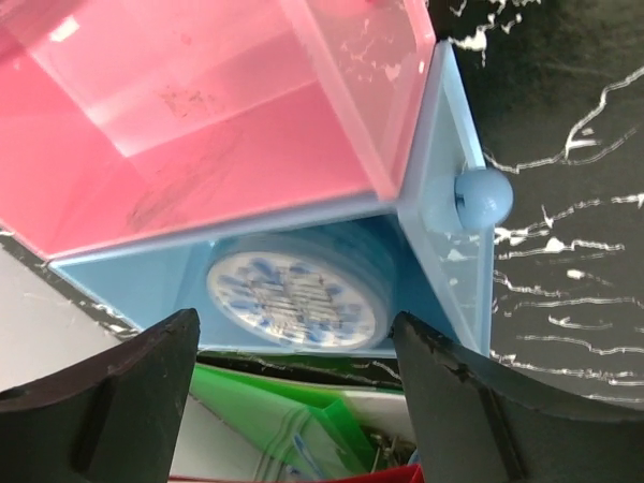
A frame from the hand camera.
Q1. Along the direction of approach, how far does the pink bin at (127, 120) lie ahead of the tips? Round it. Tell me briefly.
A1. Something like 4 in.

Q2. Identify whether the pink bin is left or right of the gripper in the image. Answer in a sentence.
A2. I'd say left.

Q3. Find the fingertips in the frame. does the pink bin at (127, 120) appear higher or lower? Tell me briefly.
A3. In the frame, the pink bin at (127, 120) appears higher than the fingertips.

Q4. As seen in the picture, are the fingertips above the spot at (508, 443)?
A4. Yes.

